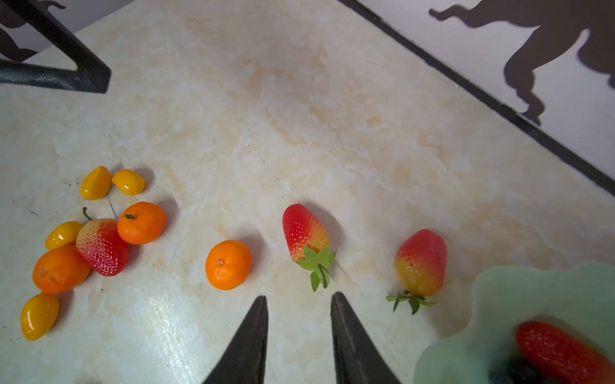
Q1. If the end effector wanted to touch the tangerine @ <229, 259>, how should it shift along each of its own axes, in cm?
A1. 6.2 centimetres to the left, then 6.1 centimetres down, then 8.6 centimetres forward.

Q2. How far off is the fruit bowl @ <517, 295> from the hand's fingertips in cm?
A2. 17.2 centimetres.

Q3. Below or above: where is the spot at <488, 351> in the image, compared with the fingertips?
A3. Below.

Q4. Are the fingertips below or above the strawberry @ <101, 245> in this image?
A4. Below.

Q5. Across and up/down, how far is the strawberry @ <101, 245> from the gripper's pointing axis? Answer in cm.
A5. 19.6 centimetres to the left, then 6.4 centimetres down.

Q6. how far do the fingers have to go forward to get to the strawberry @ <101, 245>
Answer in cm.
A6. 10.7 centimetres.

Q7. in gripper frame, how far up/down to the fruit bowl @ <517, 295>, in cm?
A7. 5.0 centimetres down.

